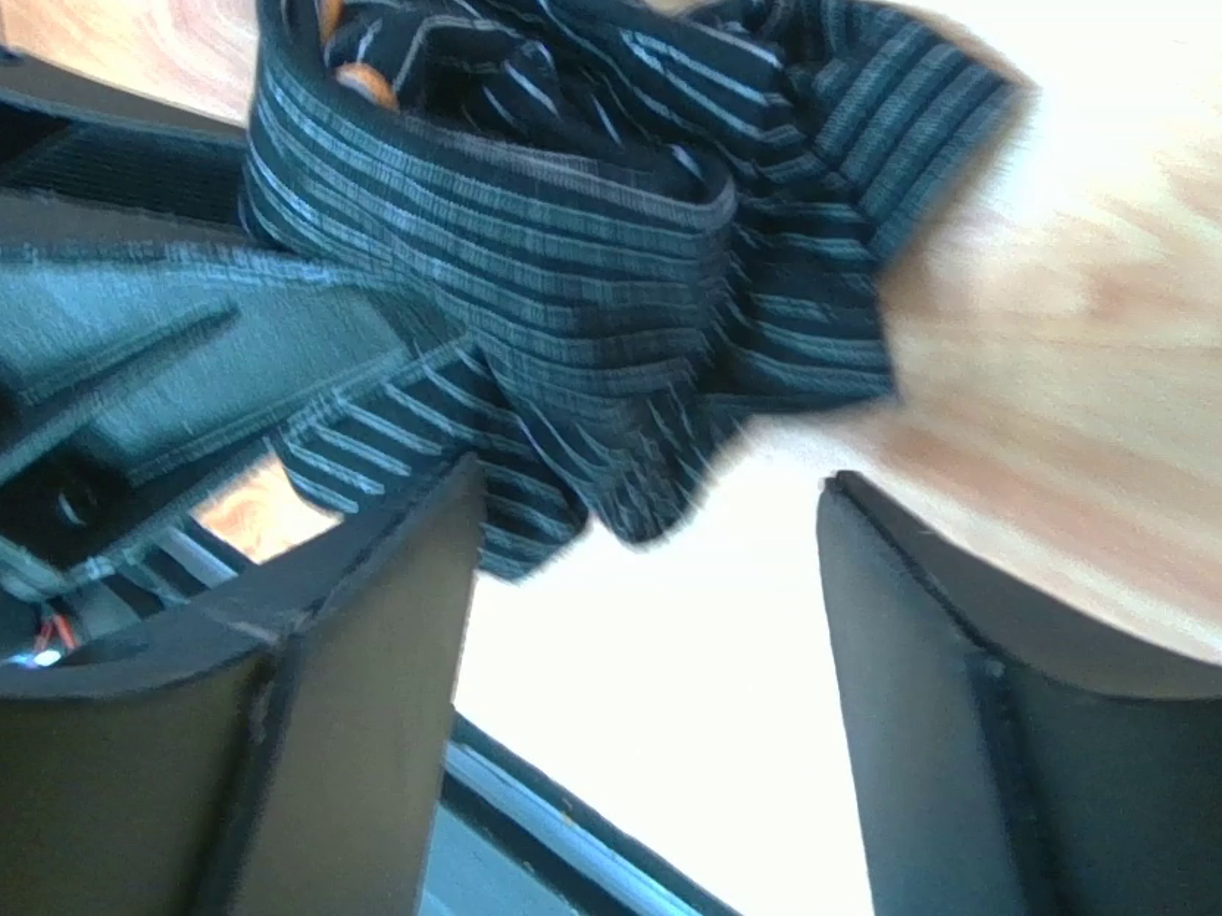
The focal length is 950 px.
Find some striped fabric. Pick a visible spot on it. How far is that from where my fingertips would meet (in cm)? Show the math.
Where the fingertips would meet: pixel (642, 493), depth ≈ 14.9 cm
Striped fabric: pixel (641, 183), depth ≈ 12.2 cm
Ahead = object depth − fingertip depth = 12.2 − 14.9 = -2.7 cm
Right of the fingertips ≈ 0.0 cm
Down from the fingertips ≈ -4.3 cm
Straight-line distance = √(ahead² + right² + down²) = √((-2.7)² + 0.0² + (-4.3)²) = 5.1 cm
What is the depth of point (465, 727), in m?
0.263
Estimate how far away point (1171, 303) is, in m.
0.122
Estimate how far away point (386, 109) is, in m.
0.115
